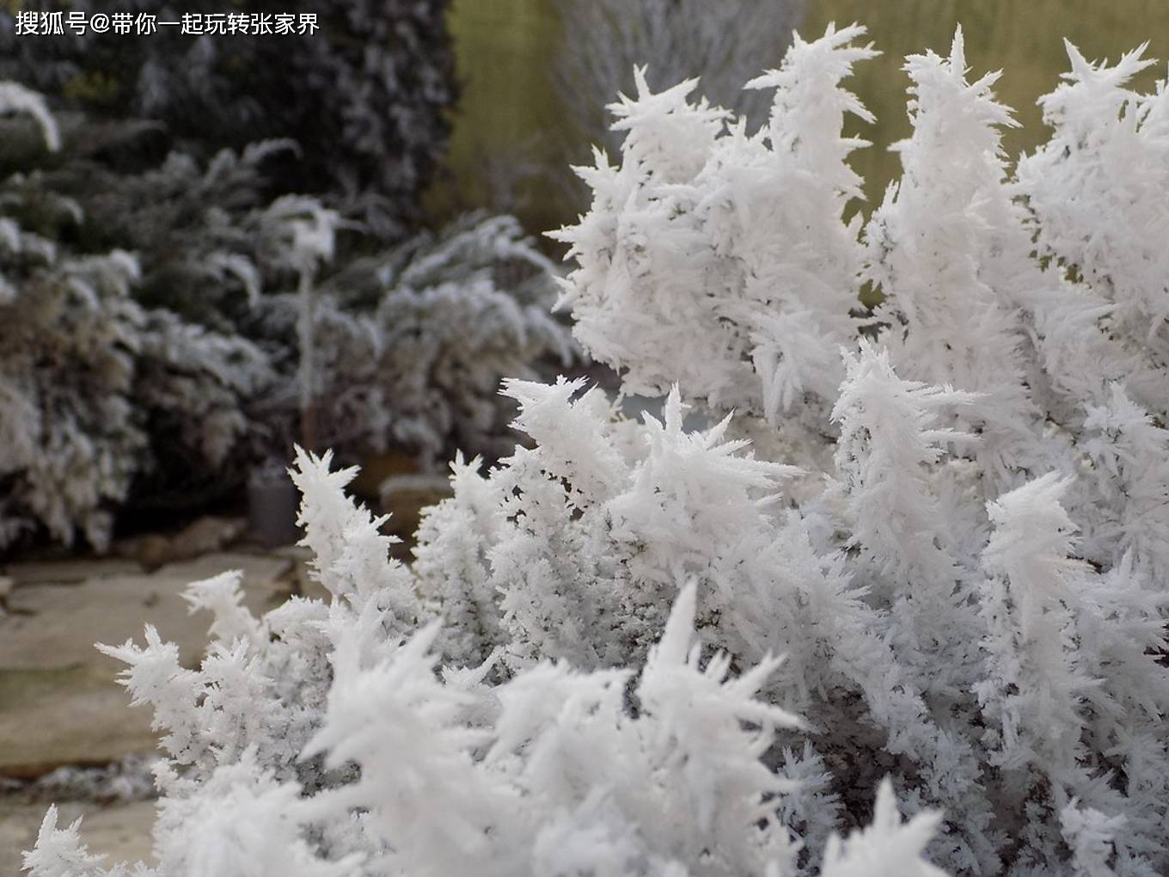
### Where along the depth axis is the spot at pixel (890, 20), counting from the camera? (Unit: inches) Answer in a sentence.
Along the camera's viewing axis, the spot at pixel (890, 20) is 145.2 inches out.

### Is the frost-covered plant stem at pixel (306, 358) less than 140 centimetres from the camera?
no

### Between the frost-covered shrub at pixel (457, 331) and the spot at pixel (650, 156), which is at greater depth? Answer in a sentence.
As for the frost-covered shrub at pixel (457, 331) and the spot at pixel (650, 156), the farther away is the frost-covered shrub at pixel (457, 331).

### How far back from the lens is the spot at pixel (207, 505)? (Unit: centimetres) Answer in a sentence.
In camera coordinates, the spot at pixel (207, 505) has a depth of 340.8 centimetres.

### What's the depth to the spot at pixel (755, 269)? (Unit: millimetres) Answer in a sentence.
In camera coordinates, the spot at pixel (755, 269) has a depth of 1738 millimetres.

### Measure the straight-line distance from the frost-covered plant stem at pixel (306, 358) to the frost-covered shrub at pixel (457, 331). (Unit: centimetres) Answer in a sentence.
Between the frost-covered plant stem at pixel (306, 358) and the frost-covered shrub at pixel (457, 331), the distance is 31.2 centimetres.

